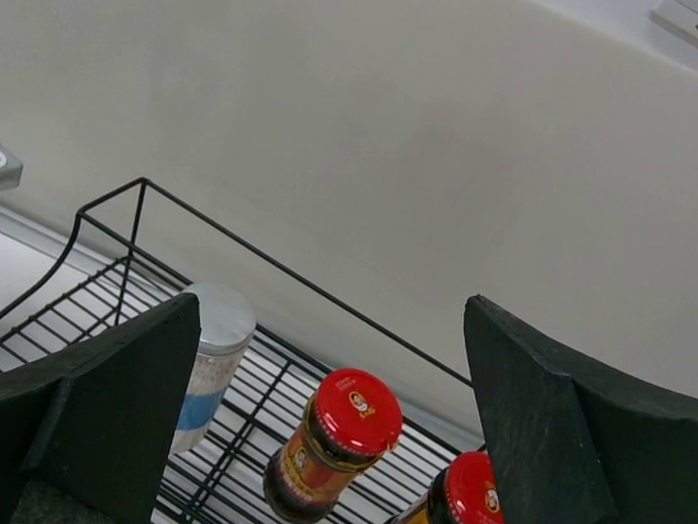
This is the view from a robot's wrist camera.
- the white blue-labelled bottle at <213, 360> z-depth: 336 mm.
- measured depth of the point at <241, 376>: 658 mm.
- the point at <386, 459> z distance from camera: 660 mm.
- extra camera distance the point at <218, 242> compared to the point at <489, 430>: 537 mm.
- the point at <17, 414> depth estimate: 70 mm.
